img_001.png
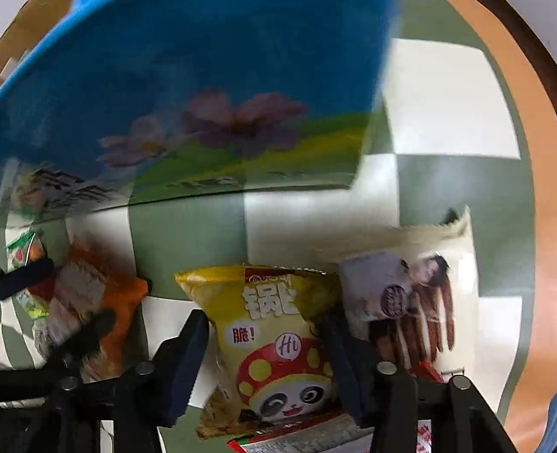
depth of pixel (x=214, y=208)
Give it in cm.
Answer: Approx. 14 centimeters
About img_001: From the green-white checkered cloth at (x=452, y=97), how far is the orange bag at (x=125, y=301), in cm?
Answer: Approx. 21 centimeters
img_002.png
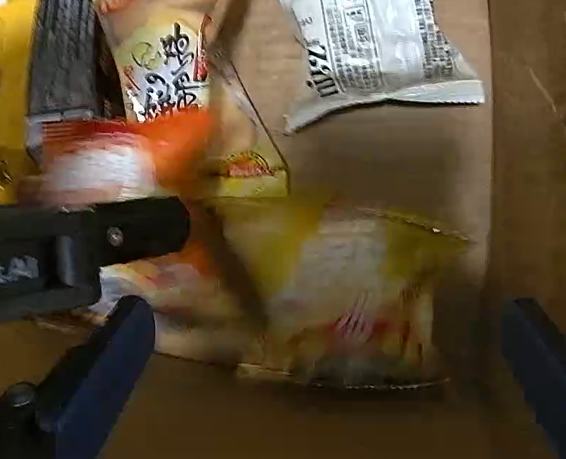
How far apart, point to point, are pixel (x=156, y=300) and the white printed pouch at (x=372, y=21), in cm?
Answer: Approx. 15 centimeters
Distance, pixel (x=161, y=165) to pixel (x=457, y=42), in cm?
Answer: Approx. 14 centimeters
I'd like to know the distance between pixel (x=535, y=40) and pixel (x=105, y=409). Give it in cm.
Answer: Approx. 17 centimeters
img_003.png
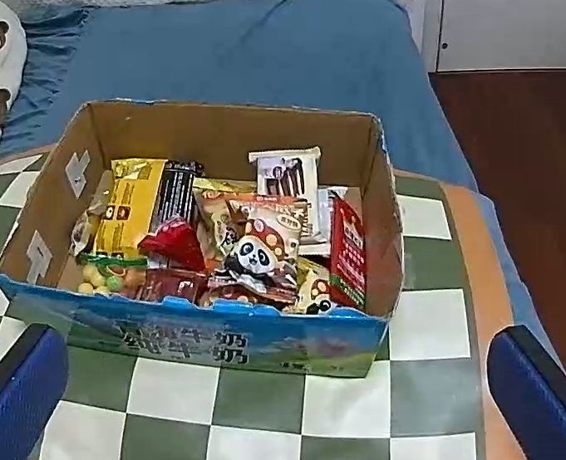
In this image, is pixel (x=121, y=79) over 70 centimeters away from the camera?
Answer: Yes
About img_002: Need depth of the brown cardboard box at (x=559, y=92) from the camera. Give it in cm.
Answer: Approx. 11 centimeters
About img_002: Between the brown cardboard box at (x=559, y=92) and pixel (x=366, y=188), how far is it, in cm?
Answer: Approx. 9 centimeters
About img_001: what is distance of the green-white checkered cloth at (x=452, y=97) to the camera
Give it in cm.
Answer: Approx. 11 centimeters
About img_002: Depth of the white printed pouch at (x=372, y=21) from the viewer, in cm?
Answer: Approx. 15 centimeters
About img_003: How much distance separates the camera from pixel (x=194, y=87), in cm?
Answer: Approx. 134 centimeters
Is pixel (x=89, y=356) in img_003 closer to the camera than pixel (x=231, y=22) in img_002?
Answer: No
